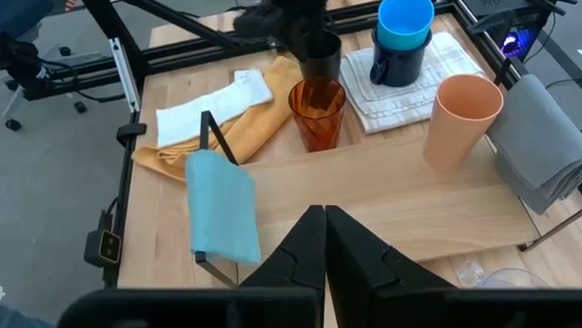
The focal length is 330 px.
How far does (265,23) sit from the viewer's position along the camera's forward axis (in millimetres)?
356

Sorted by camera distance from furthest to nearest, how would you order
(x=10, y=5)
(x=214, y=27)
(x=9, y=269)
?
(x=10, y=5), (x=9, y=269), (x=214, y=27)

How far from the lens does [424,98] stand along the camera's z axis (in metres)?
0.611

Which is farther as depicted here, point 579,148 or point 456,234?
point 456,234

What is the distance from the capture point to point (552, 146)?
352mm

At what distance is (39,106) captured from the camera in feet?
6.876

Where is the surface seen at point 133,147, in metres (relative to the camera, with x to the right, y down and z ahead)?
(-0.310, -0.033, 0.655)

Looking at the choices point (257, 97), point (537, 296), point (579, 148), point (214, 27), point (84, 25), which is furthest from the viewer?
point (84, 25)

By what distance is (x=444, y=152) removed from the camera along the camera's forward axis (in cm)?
45.5

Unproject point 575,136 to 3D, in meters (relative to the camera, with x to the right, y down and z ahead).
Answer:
(0.300, -0.029, 0.341)

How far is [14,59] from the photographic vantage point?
68.2cm

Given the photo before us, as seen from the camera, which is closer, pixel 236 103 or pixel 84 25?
pixel 236 103

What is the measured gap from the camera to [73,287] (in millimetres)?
1421

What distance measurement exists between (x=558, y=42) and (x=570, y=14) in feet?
0.923

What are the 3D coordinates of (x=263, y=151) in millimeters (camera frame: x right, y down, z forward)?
(-50, -23, 611)

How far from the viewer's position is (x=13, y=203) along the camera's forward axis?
5.580ft

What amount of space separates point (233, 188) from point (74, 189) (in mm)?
1674

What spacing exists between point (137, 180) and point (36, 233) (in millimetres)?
1388

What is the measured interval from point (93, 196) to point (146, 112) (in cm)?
120.8

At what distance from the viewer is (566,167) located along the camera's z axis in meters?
0.340

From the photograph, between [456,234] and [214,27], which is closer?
[456,234]

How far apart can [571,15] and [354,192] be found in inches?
93.30

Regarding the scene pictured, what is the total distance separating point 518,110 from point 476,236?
17.1 centimetres
